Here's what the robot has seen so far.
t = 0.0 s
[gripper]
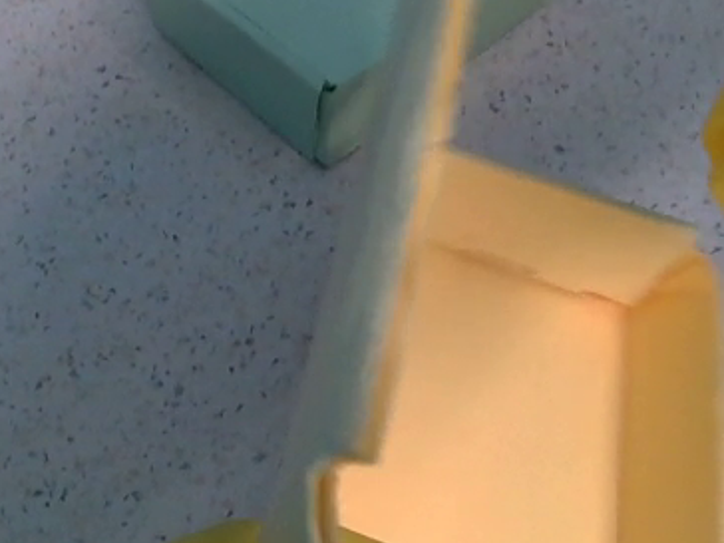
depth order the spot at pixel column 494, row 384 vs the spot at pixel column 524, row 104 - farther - the spot at pixel column 524, row 104
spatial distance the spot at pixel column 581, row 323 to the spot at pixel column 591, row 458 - 0.05 m
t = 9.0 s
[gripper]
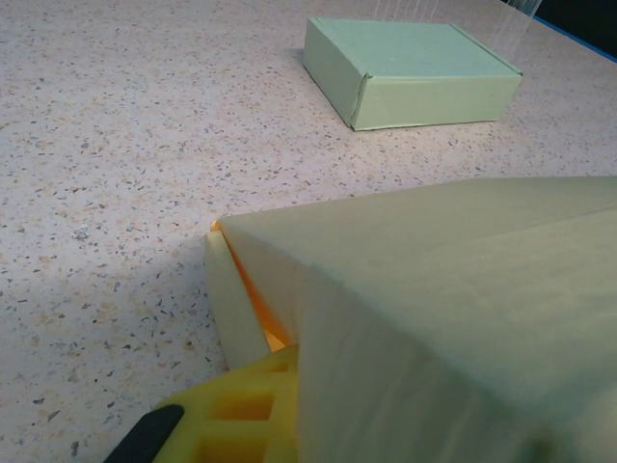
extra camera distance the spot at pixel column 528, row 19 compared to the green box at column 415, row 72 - 0.32 m
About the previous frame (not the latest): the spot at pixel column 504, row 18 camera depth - 0.34 m
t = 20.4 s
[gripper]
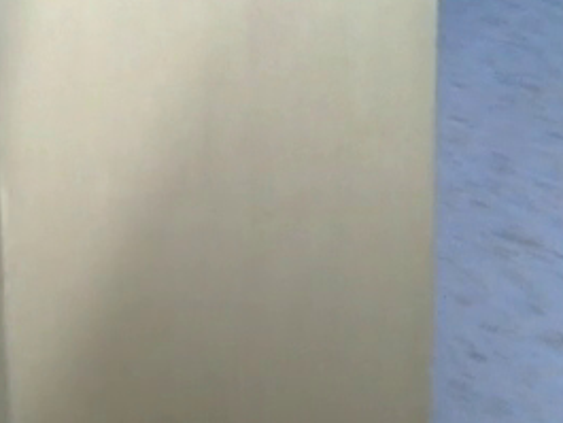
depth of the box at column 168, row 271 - 0.06 m
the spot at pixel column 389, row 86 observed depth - 0.06 m
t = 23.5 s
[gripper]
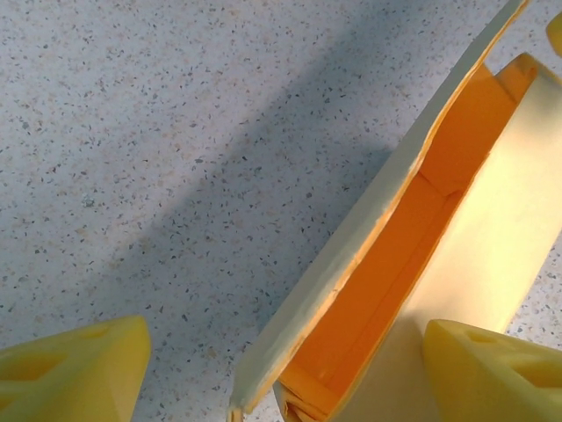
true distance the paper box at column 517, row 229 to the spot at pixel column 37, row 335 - 0.23 m
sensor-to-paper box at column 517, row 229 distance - 0.11 m
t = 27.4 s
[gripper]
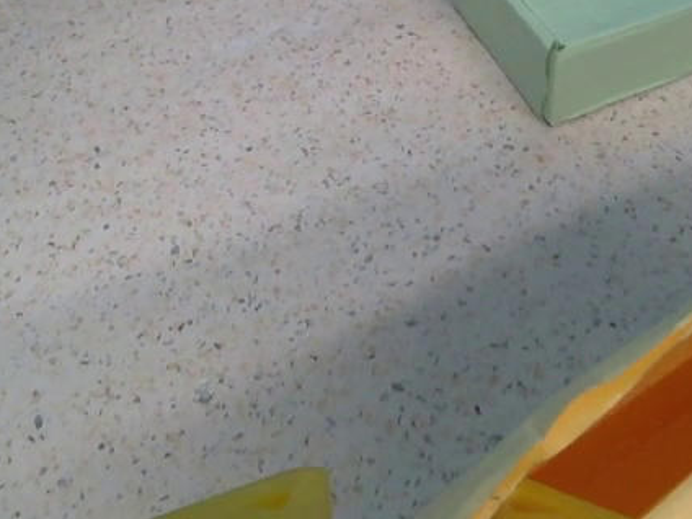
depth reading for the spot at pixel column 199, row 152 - 0.31 m
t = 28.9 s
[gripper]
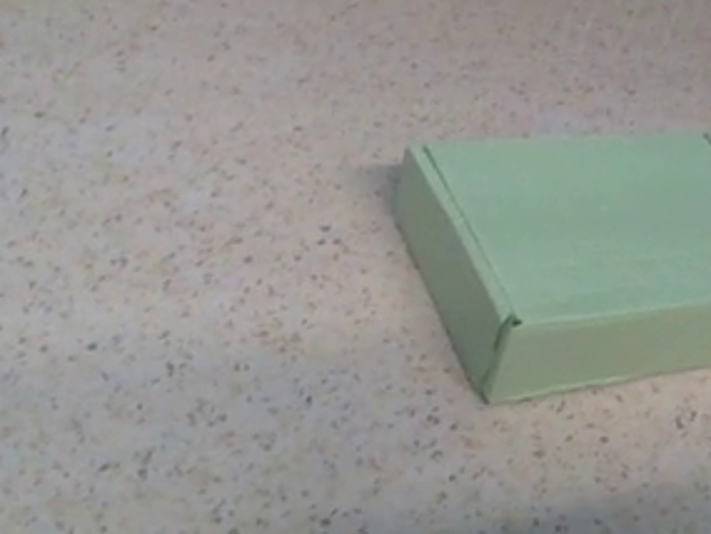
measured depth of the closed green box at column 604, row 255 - 0.37 m
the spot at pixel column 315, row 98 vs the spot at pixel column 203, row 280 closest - the spot at pixel column 203, row 280
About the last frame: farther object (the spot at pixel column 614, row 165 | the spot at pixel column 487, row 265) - the spot at pixel column 614, row 165
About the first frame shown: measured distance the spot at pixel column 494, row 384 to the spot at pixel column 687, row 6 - 0.22 m
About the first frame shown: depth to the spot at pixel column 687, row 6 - 0.37 m
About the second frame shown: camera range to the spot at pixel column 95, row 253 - 0.17 m
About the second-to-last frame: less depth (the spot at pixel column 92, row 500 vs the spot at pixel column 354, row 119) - the spot at pixel column 92, row 500
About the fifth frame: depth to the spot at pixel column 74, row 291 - 0.28 m
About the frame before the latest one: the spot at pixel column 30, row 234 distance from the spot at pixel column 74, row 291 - 0.05 m
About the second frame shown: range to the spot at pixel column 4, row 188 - 0.19 m
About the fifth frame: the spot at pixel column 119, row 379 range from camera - 0.25 m
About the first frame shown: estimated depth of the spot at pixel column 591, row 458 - 0.25 m
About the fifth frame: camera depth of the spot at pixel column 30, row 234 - 0.30 m
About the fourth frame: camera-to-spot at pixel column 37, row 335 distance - 0.19 m
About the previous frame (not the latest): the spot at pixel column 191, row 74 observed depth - 0.35 m
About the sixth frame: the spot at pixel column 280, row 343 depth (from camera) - 0.37 m
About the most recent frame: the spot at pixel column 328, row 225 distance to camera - 0.42 m
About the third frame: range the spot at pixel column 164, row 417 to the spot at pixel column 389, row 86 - 0.03 m
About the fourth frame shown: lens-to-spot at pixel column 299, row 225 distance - 0.21 m
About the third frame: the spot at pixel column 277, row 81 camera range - 0.06 m
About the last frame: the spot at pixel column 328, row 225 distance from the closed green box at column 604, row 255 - 0.12 m
